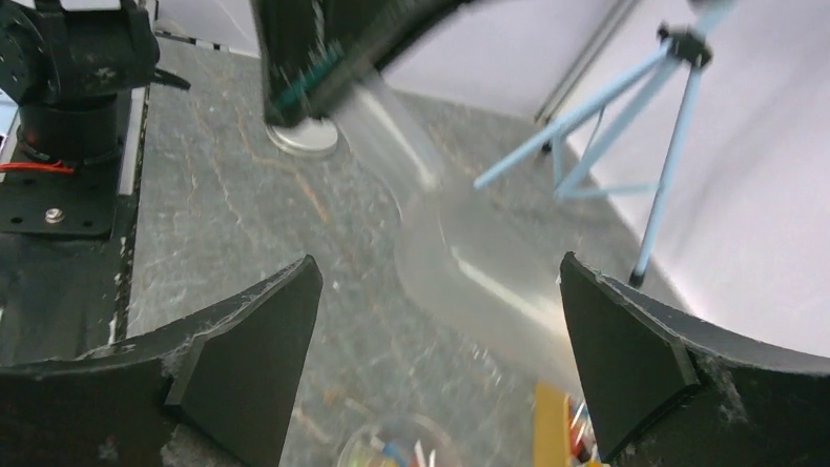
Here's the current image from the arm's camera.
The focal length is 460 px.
**Question:** Tell me if the tool tip is pointed at the translucent scoop with no more than 2 cm of miss.
**Answer:** No.

**Question:** From the fingertips, how far forward (along the gripper axis) is the translucent scoop, in cm?
**Answer:** 1.6

